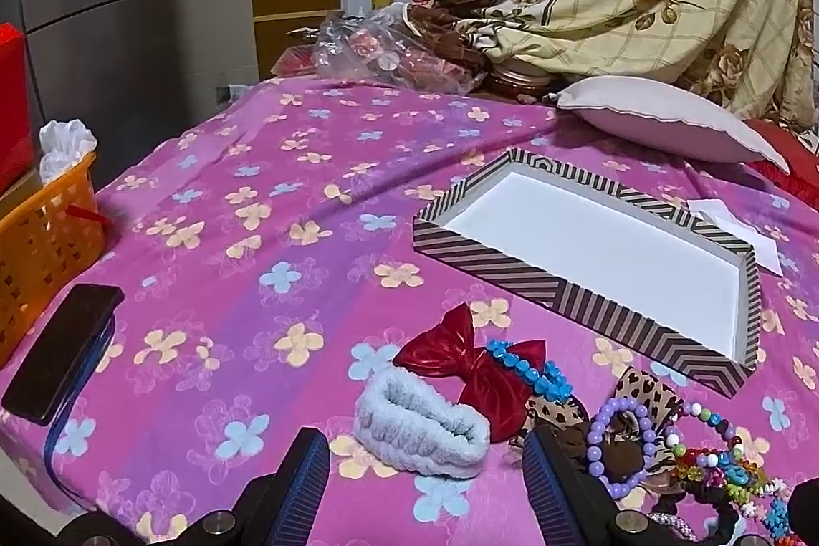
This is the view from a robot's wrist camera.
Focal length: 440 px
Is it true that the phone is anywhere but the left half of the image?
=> no
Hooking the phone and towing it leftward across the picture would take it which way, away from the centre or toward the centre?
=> away from the centre
